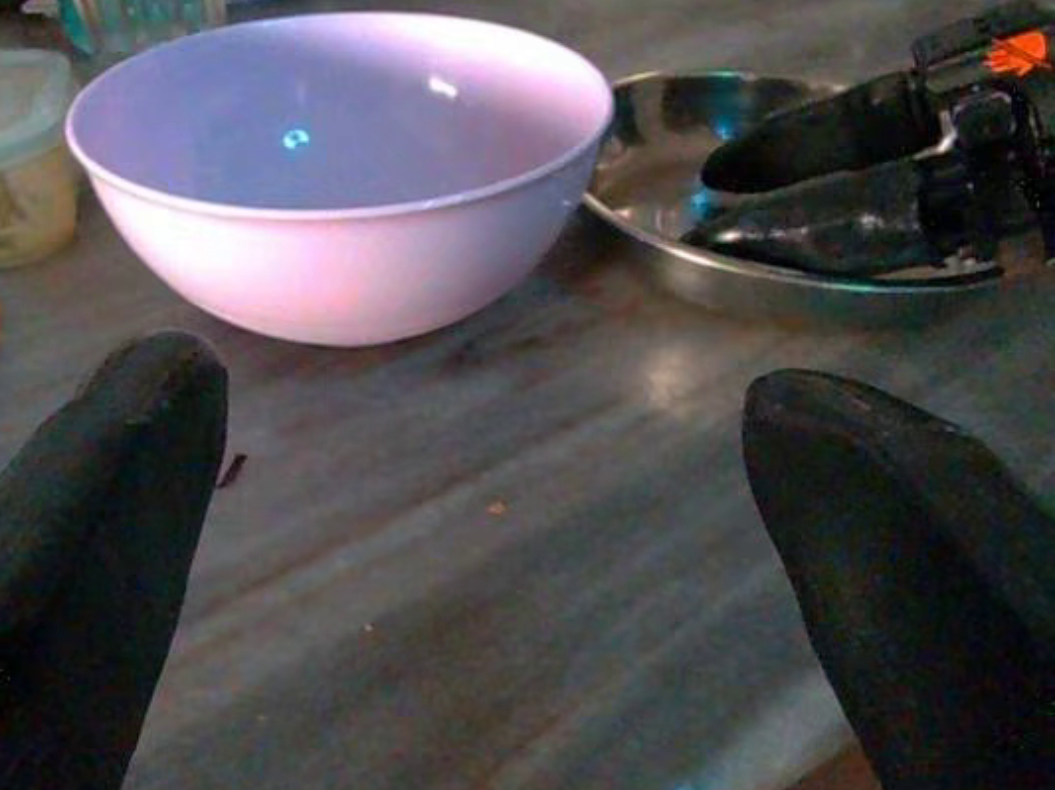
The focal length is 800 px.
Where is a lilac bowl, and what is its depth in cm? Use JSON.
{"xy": [333, 159], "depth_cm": 27.0}
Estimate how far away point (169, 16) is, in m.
0.346
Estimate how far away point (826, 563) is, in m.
0.082
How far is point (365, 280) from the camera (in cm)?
17.5
